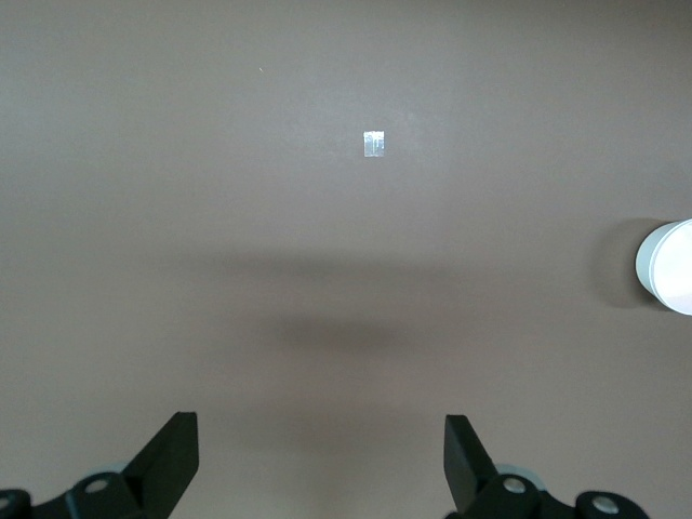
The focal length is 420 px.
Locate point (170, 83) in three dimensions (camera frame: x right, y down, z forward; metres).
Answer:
(-0.213, -0.214, 0.494)

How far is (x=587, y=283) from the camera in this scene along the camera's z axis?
542 mm

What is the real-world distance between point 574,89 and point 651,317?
0.31 m

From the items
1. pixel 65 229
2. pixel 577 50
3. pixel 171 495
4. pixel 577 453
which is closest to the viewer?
pixel 171 495

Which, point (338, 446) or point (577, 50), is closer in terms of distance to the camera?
point (577, 50)

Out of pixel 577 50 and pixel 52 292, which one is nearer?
pixel 577 50

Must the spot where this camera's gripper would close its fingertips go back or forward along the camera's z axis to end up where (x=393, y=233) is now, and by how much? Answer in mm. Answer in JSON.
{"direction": "forward", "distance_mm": 367}

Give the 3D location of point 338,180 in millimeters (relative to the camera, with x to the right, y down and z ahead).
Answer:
(-13, -104, 517)

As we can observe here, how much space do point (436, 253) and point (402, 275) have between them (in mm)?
51

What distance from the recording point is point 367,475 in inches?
23.93

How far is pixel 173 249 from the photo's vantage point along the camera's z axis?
0.54m

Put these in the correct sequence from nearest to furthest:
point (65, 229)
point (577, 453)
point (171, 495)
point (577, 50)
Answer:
point (171, 495) < point (577, 50) < point (65, 229) < point (577, 453)

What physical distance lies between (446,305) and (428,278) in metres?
0.04

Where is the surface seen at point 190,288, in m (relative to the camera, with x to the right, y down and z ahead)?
(-0.209, 0.032, 0.551)

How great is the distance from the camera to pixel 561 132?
500 millimetres

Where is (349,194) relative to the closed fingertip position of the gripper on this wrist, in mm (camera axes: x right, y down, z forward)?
(11, -149, 357)

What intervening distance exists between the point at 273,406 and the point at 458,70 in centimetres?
49.5

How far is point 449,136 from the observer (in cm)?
50.3

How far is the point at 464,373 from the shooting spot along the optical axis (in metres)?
0.57

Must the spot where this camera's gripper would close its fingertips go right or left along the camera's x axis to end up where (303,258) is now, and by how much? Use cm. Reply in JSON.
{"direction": "left", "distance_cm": 4.9}

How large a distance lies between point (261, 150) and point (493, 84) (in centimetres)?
28.7

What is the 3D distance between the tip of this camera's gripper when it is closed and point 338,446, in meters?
0.48

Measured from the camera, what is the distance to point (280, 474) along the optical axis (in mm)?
611

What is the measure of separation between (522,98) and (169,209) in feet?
1.48

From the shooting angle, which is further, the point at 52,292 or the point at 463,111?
the point at 52,292

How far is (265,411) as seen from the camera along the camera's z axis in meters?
0.59

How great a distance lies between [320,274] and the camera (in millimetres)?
544
